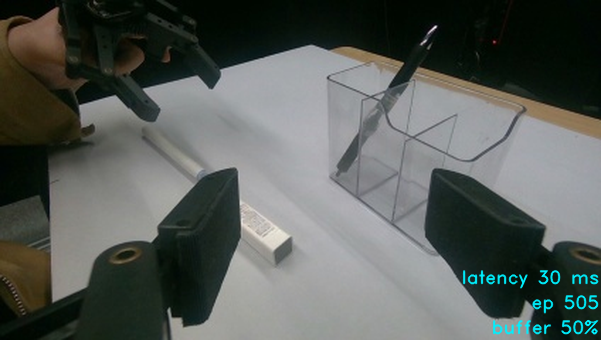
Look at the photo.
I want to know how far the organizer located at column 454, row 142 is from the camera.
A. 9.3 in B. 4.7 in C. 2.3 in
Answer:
A. 9.3 in
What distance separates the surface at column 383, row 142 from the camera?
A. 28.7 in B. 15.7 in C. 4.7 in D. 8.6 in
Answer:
D. 8.6 in
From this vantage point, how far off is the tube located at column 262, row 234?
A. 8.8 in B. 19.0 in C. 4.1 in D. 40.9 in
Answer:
A. 8.8 in
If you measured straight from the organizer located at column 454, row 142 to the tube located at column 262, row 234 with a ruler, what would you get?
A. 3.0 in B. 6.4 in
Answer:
B. 6.4 in
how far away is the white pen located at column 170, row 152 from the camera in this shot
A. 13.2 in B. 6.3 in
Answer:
A. 13.2 in
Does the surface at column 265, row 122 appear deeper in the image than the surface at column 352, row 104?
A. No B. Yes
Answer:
B. Yes
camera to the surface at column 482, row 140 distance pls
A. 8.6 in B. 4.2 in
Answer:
A. 8.6 in
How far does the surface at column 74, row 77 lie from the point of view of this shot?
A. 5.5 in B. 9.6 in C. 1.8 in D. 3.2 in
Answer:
B. 9.6 in
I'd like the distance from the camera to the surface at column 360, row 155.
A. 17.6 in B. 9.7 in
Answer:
B. 9.7 in
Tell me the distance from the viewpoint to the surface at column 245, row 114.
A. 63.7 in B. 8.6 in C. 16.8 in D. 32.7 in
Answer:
C. 16.8 in
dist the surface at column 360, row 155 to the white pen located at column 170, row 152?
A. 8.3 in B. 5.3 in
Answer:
A. 8.3 in
